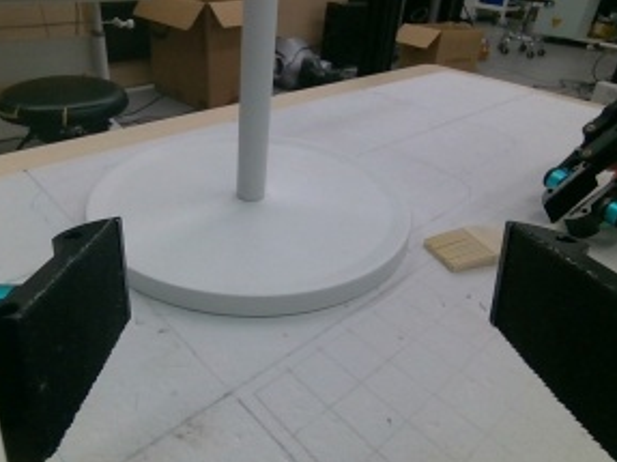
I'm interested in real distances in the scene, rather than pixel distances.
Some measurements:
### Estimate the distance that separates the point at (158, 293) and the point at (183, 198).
8.6 cm

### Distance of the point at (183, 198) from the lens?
29.5 cm

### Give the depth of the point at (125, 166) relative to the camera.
32.7 cm

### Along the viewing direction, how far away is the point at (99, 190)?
29.5 cm

